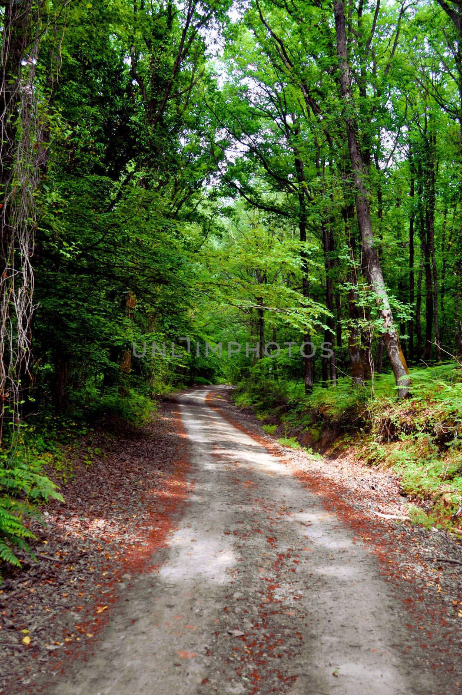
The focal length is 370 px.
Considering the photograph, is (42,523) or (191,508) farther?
(191,508)

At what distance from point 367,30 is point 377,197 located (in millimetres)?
7268

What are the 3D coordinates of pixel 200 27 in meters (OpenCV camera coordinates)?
(-1.07, -11.31, 12.93)

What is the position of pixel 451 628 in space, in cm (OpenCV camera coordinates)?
(215, 275, 358)

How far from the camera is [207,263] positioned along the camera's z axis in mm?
10508

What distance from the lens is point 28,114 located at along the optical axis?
4574mm

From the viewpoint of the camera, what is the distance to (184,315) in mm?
10180

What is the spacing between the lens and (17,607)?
3.50m

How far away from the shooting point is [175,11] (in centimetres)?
1224

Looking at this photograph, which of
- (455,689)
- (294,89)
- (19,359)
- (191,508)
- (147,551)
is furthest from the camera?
(294,89)

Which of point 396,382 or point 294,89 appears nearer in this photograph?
point 396,382

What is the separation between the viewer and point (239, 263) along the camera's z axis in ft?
37.7

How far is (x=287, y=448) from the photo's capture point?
1334 cm

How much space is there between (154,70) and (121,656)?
47.9ft

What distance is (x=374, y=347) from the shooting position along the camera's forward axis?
21.6 metres

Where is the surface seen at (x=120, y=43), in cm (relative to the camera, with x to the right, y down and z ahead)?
(-330, -906, 1091)

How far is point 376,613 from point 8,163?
6.64 m

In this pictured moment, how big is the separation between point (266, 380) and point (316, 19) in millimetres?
17776

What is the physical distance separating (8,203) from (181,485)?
247 inches

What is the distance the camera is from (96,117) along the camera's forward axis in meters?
9.83

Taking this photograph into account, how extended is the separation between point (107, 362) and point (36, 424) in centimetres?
213

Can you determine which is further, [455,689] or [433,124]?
[433,124]

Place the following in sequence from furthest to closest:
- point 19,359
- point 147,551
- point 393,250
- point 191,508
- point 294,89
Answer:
point 294,89 > point 393,250 > point 191,508 > point 147,551 > point 19,359
